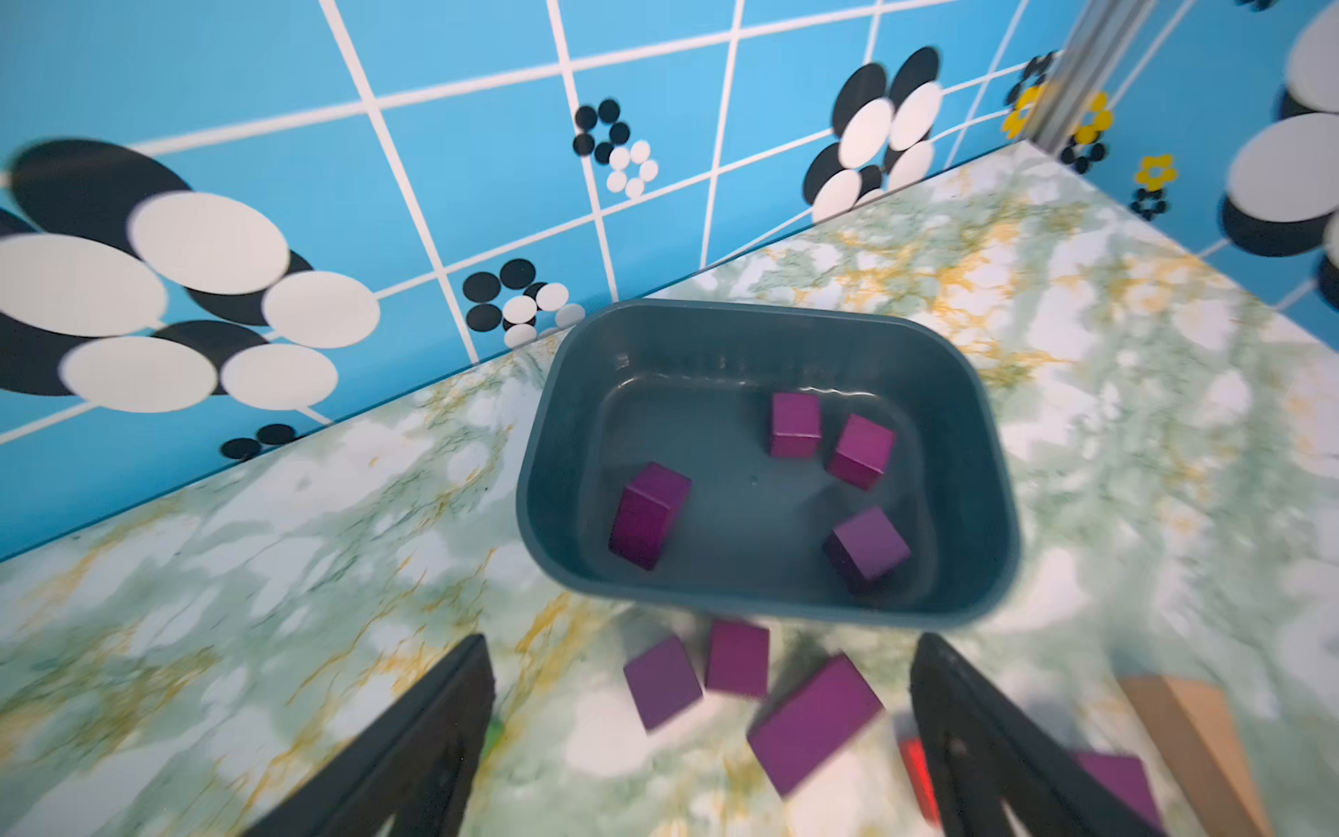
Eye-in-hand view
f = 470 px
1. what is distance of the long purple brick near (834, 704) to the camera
0.227 meters
